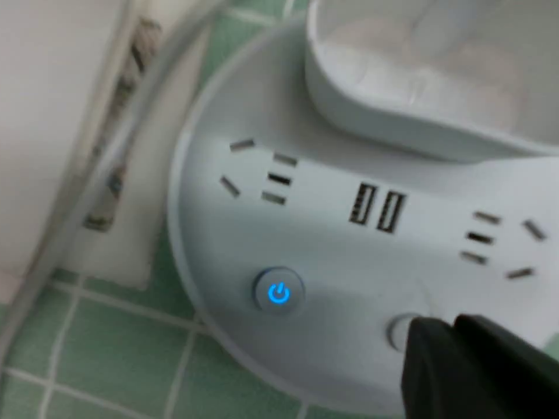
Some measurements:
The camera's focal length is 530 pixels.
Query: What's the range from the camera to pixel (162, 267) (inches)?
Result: 7.7 inches
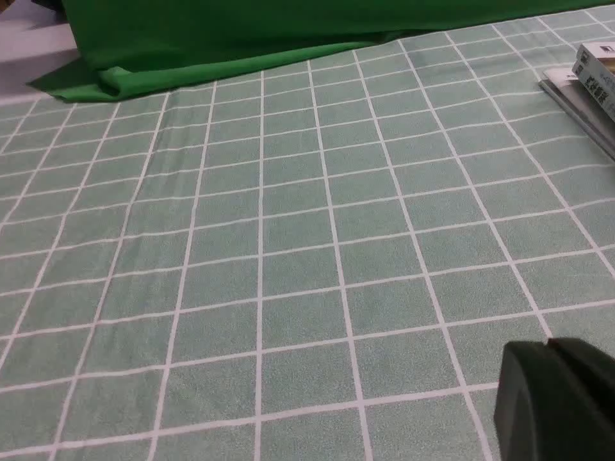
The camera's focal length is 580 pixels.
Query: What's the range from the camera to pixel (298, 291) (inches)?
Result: 13.1 inches
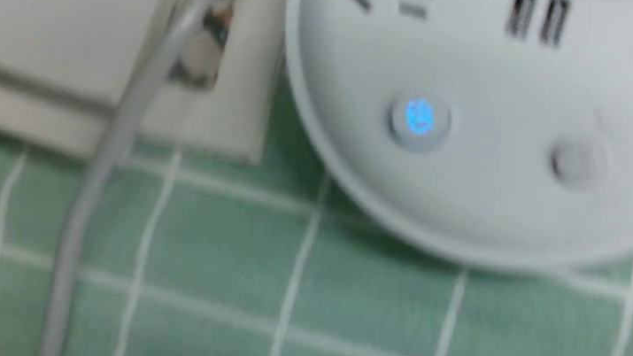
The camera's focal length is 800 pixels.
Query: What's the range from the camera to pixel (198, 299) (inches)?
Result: 10.0 inches
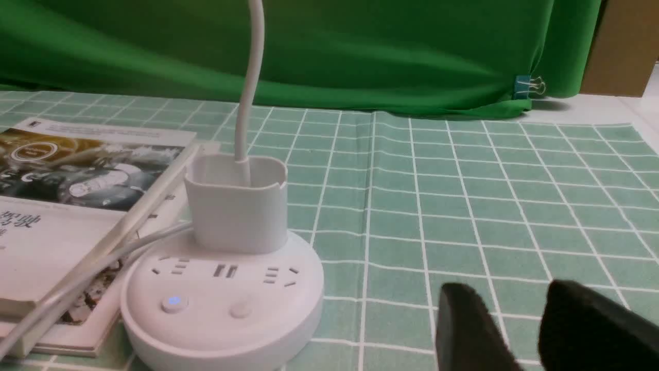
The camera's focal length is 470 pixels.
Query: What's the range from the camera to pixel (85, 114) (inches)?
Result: 23.1 inches
